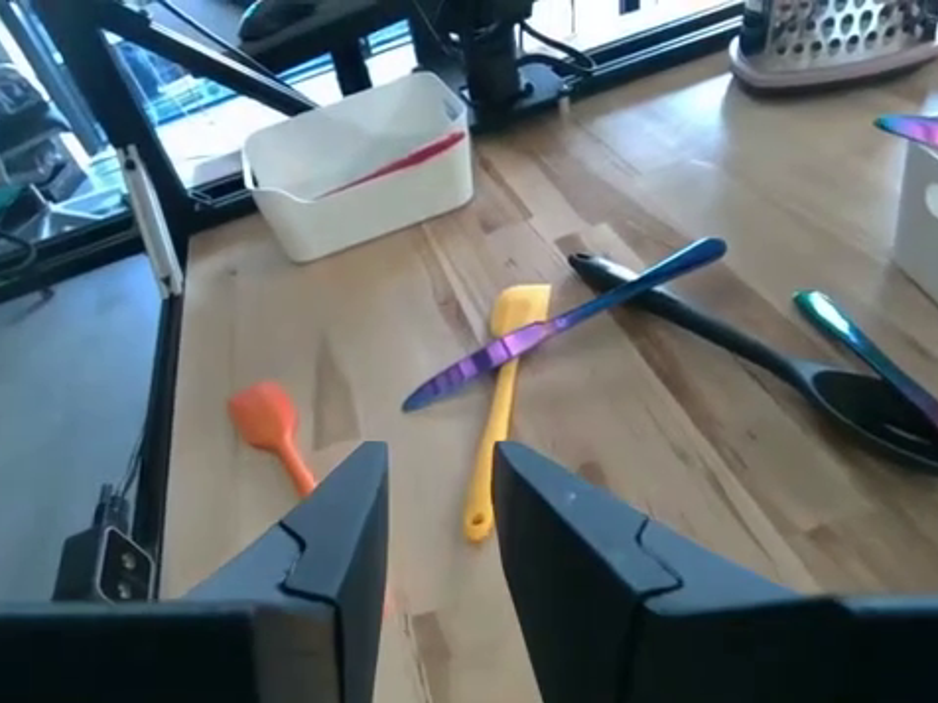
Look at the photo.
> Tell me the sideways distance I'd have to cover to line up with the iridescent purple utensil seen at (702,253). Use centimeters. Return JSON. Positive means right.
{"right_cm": 19.0}
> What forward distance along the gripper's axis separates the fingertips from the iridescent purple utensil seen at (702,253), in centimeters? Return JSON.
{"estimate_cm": 30.6}
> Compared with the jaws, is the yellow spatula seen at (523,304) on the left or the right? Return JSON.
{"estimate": "right"}
